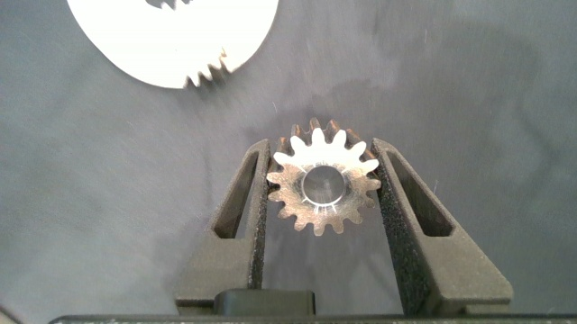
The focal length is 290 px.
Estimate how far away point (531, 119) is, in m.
0.196
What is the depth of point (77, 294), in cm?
22.3
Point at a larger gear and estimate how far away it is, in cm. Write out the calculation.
Pixel: (171, 45)
Edges: (94, 44), (261, 44)
Apparent span = 261 - 94 = 167 px
True span ≈ 11.1 cm
Distance from the camera = focal length * true span / apparent span = 290 * 11.1 / 167 = 19.3 cm
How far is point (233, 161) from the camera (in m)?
0.207
